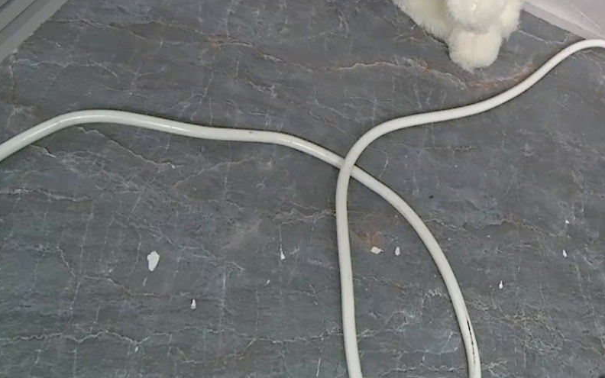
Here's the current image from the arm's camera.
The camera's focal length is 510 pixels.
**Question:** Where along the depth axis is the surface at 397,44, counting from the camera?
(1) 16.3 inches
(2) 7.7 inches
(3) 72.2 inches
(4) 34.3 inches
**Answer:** 1

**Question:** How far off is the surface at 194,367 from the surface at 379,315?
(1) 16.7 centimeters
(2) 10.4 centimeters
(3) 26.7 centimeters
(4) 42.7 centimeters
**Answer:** 2

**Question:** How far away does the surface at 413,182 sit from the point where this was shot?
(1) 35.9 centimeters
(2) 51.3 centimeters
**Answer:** 1

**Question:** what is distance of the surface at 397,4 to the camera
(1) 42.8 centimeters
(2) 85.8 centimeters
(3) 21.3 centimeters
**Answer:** 1

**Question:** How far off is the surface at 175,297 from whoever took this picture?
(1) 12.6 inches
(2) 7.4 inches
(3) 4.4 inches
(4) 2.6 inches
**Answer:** 1

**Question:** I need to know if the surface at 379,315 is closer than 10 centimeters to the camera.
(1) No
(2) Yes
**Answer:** 1

